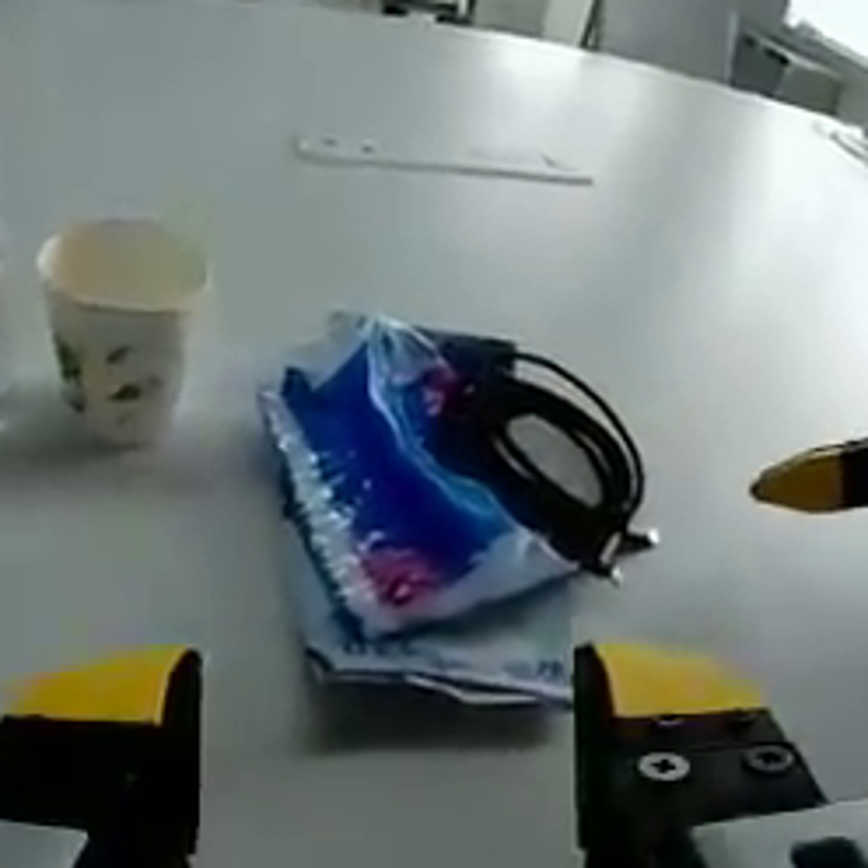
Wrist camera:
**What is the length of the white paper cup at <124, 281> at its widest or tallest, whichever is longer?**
The physical length of the white paper cup at <124, 281> comes to roughly 9.5 centimeters.

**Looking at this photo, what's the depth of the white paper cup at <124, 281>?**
The distance between the camera and the white paper cup at <124, 281> comes out to 30.5 centimeters.

